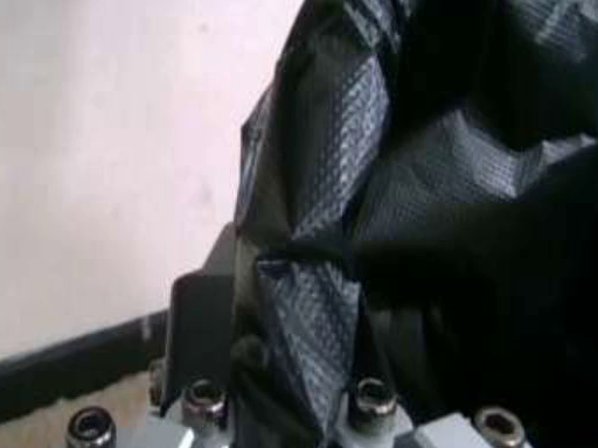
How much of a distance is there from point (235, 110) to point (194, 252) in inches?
4.34

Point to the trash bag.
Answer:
(528,86)

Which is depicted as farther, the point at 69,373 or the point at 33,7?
the point at 69,373

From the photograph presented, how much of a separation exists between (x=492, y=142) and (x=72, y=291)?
377 millimetres

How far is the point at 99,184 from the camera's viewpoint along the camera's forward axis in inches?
16.47

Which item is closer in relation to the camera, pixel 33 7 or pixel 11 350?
pixel 33 7

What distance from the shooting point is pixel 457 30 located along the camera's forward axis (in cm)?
14.1

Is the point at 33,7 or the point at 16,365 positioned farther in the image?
the point at 16,365

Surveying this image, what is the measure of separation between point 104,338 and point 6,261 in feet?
0.399

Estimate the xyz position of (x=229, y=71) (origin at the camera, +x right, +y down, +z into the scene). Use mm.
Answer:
(-55, -89, 452)

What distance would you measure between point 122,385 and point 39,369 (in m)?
0.091

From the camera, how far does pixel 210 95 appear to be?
17.69 inches

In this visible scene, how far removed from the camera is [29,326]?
432mm

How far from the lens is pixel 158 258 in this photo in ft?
1.618

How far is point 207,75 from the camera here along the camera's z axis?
439 mm

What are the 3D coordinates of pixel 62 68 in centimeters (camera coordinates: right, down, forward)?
(-15.4, -7.6, 35.7)

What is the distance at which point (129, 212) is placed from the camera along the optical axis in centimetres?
44.8

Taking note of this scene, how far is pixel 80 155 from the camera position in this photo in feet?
1.296
